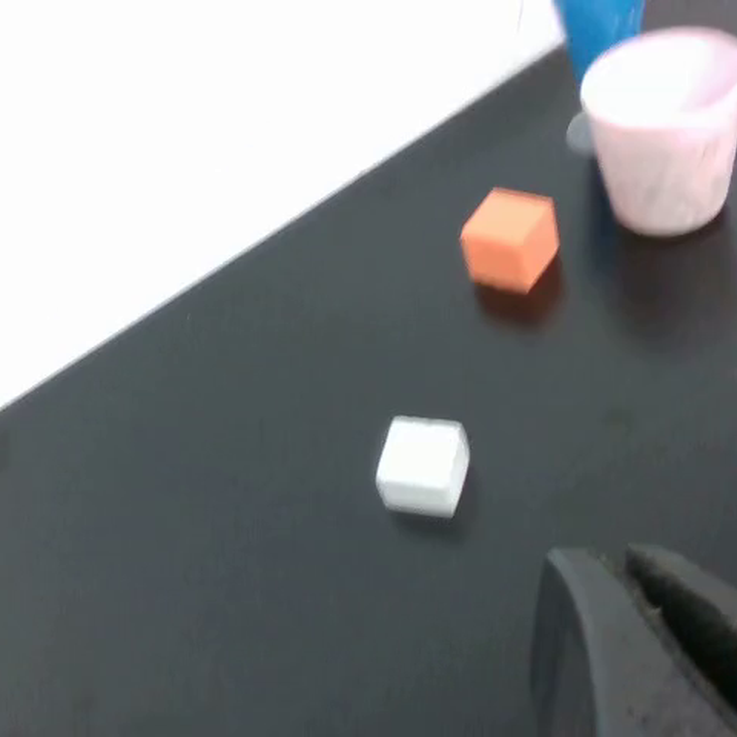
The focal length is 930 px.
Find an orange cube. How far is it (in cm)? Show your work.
Position in the image: (510, 237)
Edges: (499, 290), (519, 192)
Apparent size = √((519 - 499)² + (290 - 192)²) = 100 px
Physical size ≈ 5.6 cm
Distance = focal length · physical size / apparent size = 930 · 5.6 / 100 = 52.1 cm
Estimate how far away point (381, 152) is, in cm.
65.5
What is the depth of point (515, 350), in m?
0.499
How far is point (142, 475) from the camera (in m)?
0.530
